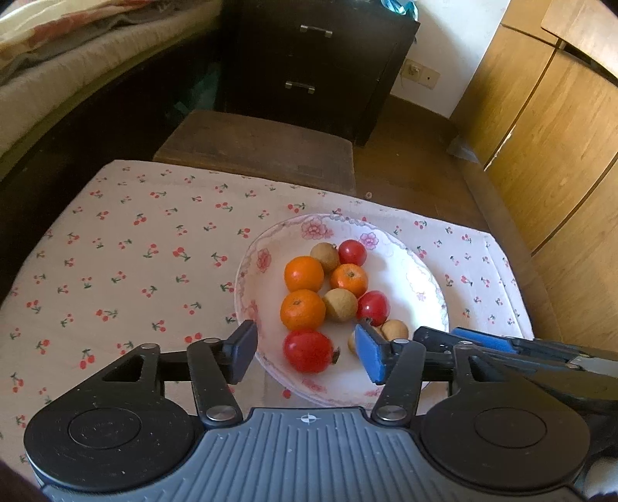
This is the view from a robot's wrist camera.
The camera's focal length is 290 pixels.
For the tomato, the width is 4 cm.
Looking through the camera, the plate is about 27 cm away.
